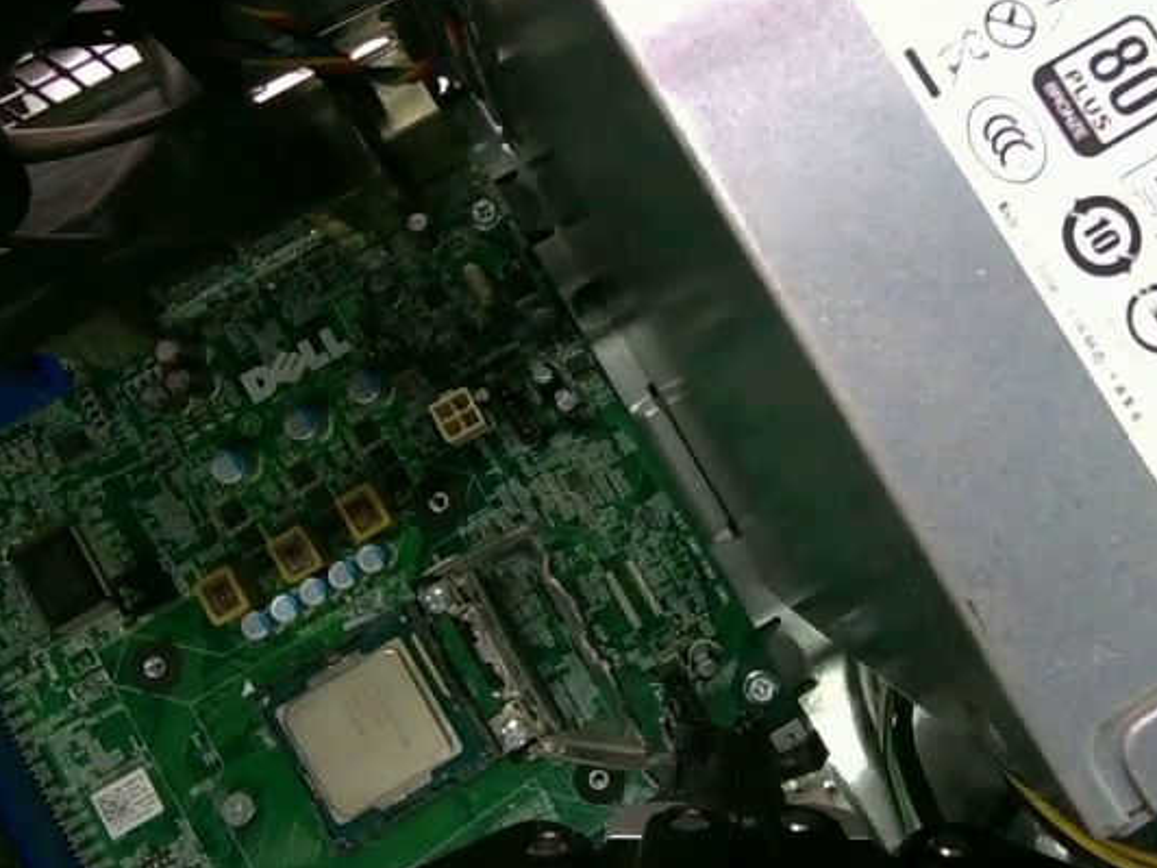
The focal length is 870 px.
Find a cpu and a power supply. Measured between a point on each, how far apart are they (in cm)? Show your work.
Cpu: pixel (368, 727), depth ≈ 19.4 cm
Power supply: pixel (1025, 251), depth ≈ 7.0 cm
Offset across the image ≈ 12.9 cm
Depth offset = 19.4 - 7.0 = 12.4 cm
Distance = sqrt(offset across the image^2 + depth offset^2) = sqrt(12.9^2 + 12.4^2) = 17.9 cm
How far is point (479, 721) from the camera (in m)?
0.20
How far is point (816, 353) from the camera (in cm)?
6.9
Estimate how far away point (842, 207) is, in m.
0.07
